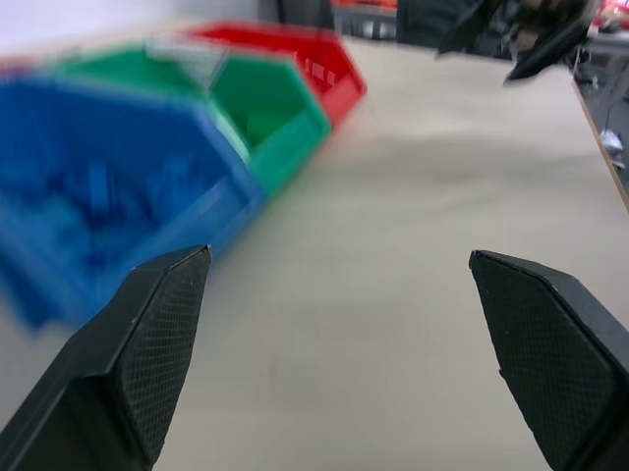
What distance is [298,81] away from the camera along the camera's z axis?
31.2cm

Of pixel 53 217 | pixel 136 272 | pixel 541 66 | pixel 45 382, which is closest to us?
pixel 45 382

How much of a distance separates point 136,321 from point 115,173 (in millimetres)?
230

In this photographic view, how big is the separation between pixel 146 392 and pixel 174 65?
13.35 inches

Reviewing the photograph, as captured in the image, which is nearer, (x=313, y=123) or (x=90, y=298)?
(x=90, y=298)

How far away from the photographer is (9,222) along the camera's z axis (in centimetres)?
14.0

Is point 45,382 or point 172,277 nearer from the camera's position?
point 45,382

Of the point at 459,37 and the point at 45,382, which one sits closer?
the point at 45,382

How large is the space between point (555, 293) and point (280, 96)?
29.3 centimetres

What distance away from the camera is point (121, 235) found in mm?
231

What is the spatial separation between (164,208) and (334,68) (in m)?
0.275

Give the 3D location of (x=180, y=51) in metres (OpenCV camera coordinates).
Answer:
(-0.117, -0.162, 0.333)

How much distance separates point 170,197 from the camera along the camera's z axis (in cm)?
22.0

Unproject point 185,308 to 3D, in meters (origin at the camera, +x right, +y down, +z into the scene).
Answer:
(-0.027, 0.015, 0.082)

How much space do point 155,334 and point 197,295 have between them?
0.083 feet

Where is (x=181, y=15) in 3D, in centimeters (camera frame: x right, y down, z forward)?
(-28.9, -48.2, 82.6)

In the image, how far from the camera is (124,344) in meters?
0.058

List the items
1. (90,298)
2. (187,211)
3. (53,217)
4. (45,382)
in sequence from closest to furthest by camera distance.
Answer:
(45,382) → (90,298) → (187,211) → (53,217)

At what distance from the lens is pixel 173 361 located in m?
0.074

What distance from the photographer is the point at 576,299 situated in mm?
68

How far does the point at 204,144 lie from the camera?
0.719 ft

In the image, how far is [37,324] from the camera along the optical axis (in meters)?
0.184

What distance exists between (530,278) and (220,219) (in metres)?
0.160
